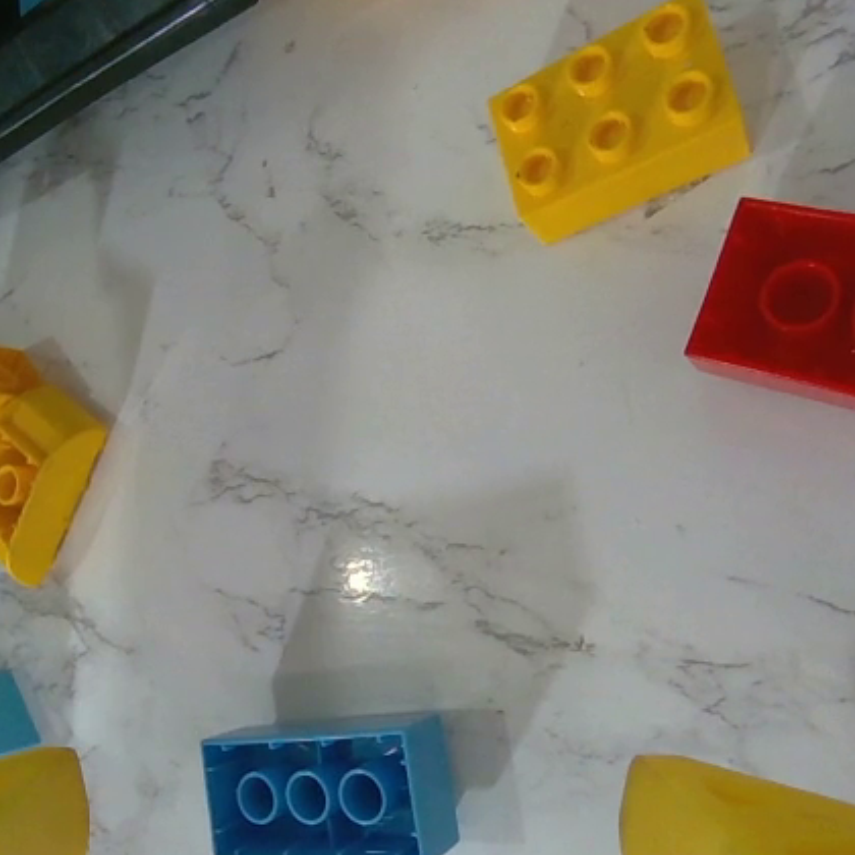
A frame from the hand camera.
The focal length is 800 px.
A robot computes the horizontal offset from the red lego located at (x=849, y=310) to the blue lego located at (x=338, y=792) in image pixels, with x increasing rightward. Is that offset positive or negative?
Negative.
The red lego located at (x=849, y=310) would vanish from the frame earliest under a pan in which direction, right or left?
Left.
